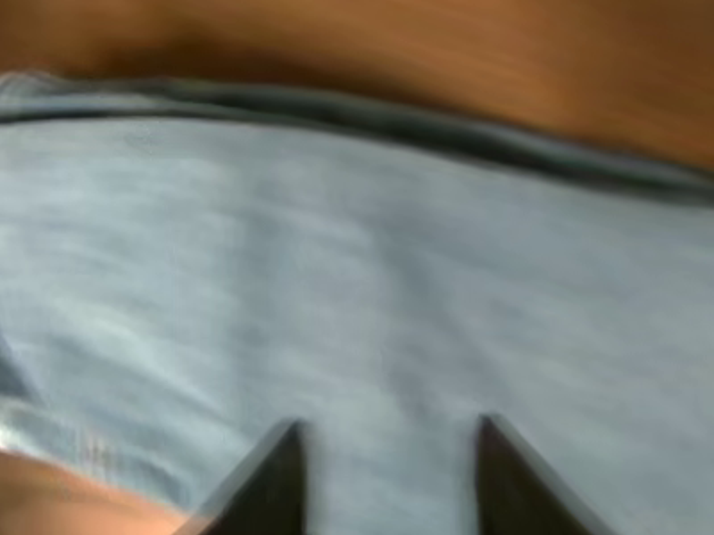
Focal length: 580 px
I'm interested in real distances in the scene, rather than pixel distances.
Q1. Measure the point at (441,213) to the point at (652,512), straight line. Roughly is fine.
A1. 17 centimetres.

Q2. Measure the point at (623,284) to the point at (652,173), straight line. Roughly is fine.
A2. 5 centimetres.

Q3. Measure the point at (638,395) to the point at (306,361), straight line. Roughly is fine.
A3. 16 centimetres.

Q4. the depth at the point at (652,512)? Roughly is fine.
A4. 26 centimetres.

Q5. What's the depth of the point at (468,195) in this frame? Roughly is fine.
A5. 27 centimetres.

